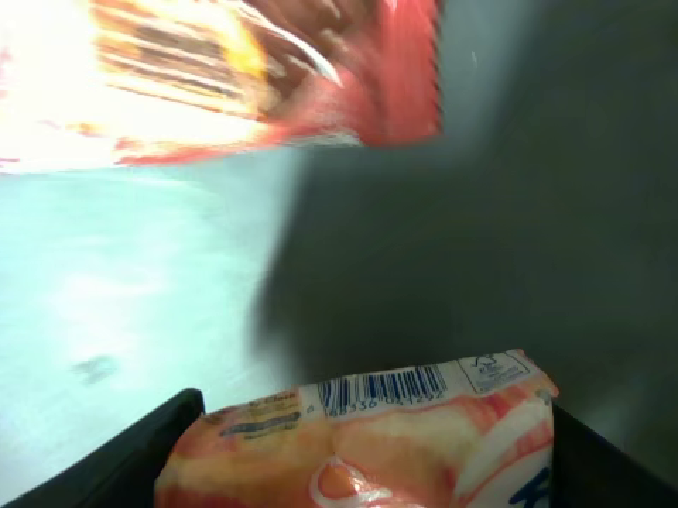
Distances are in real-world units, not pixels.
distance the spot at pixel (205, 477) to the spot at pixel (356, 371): 6.4 centimeters
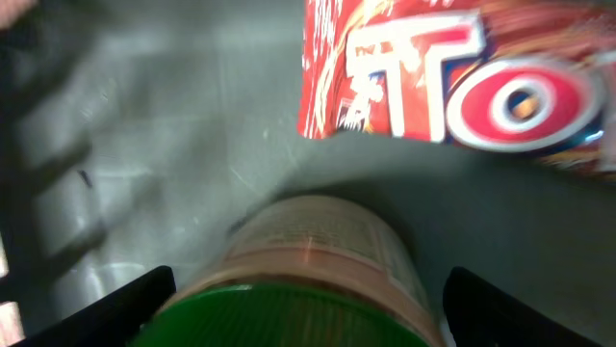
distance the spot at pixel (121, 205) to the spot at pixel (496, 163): 13.8 centimeters
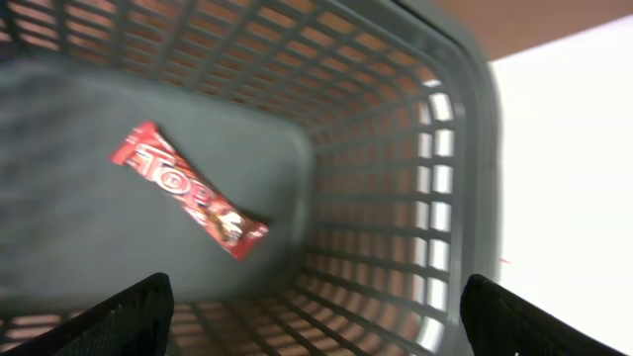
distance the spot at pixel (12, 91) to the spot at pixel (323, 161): 32.0 centimeters
